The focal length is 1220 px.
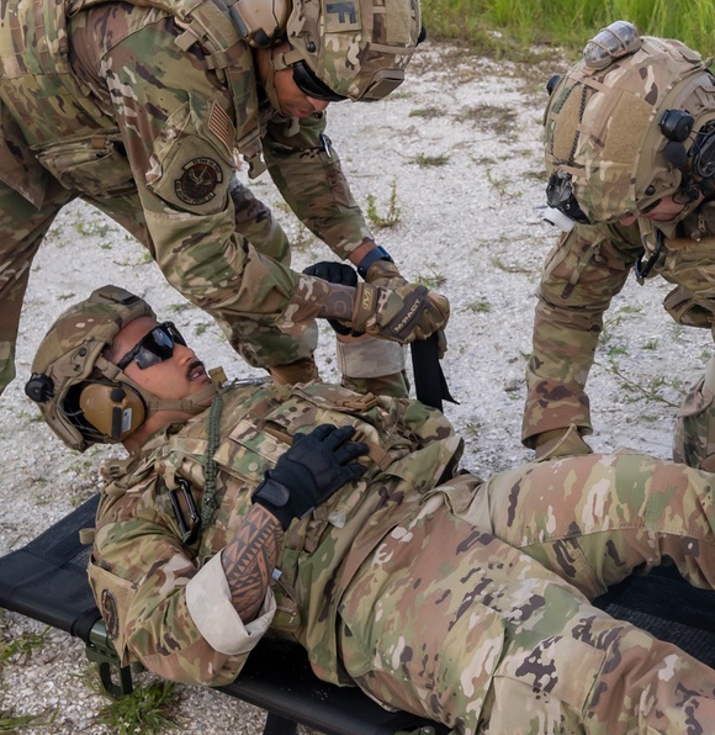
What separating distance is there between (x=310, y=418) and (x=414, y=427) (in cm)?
32

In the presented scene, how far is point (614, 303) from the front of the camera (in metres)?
4.77

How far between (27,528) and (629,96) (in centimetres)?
244

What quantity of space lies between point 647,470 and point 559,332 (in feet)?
2.88

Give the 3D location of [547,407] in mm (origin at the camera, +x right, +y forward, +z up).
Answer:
(534, 3383, -112)

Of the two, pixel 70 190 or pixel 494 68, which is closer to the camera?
pixel 70 190

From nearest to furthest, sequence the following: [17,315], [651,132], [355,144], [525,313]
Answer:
1. [651,132]
2. [17,315]
3. [525,313]
4. [355,144]

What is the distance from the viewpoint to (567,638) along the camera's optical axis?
94.7 inches

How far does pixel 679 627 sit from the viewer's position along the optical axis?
9.38 feet

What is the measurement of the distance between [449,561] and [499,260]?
2.70 m

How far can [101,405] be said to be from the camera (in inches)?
117

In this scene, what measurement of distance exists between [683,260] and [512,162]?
2.98m

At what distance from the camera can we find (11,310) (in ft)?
10.6

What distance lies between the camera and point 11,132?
10.2 ft

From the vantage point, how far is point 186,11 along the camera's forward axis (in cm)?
277

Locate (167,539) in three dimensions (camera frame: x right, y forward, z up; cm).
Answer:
(-43, 281, -39)

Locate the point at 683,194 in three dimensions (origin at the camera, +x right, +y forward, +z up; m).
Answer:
(0.75, 2.77, 0.40)

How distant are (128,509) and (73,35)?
3.67 ft

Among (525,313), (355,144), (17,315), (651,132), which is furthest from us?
(355,144)

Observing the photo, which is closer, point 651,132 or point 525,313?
point 651,132

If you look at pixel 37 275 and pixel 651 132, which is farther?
pixel 37 275

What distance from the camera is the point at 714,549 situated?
8.27ft

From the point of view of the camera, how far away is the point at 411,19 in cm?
280
